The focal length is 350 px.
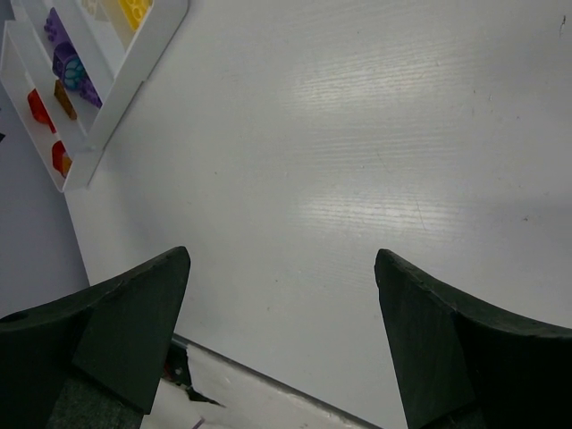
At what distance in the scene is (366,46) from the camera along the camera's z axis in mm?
279

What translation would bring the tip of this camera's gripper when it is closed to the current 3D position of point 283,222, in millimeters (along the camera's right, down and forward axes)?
(-5, -8, 233)

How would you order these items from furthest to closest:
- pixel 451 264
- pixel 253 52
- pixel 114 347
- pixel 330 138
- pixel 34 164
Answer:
pixel 34 164
pixel 253 52
pixel 330 138
pixel 451 264
pixel 114 347

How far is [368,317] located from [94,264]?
635mm

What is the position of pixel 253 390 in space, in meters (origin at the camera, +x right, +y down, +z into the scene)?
(-0.057, 0.254, 0.500)

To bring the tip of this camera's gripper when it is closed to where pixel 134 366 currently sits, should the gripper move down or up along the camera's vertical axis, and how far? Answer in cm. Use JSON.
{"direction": "down", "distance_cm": 2.6}

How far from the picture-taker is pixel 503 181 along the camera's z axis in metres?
0.248

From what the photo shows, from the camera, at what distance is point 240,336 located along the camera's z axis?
0.489 metres

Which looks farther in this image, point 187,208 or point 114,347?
point 187,208

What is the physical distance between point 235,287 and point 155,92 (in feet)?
0.904

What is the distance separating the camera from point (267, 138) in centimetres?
36.5

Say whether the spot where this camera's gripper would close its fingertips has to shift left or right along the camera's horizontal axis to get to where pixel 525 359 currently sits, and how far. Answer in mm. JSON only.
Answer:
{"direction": "right", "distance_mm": 40}

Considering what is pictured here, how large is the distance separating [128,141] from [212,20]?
0.812 ft

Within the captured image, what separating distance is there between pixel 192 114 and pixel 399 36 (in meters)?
0.259

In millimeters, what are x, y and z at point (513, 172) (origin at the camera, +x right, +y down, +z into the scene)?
(154, -28, 242)

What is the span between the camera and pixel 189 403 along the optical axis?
665 millimetres

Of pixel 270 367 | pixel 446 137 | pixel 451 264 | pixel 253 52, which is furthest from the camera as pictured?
pixel 270 367

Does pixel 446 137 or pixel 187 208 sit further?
pixel 187 208

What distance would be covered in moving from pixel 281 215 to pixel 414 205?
0.145 meters

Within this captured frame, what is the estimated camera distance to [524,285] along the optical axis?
10.14 inches

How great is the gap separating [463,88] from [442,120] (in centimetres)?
2.5

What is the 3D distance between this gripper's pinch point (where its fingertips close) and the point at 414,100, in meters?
0.187

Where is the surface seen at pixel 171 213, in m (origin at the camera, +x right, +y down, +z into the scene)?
(-0.177, 0.001, 0.510)

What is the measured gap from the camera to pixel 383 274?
134 millimetres

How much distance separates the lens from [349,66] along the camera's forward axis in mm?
292

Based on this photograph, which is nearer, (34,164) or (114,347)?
(114,347)

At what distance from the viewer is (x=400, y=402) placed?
355 mm
